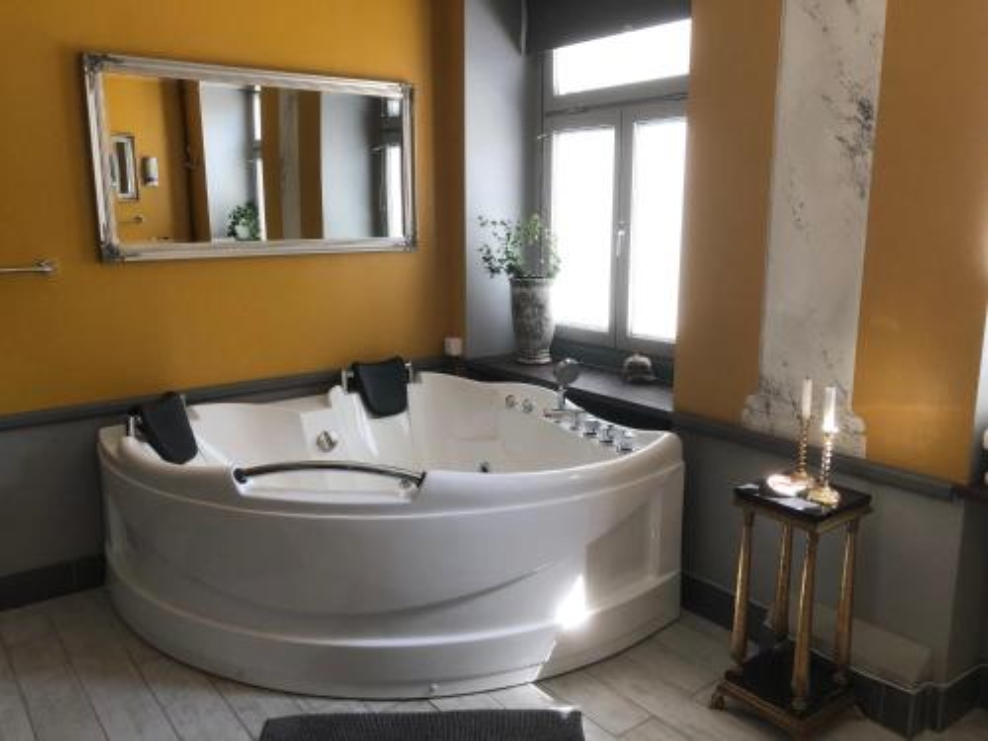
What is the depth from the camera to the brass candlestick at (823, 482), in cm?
216.4
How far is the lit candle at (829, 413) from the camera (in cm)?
213.7
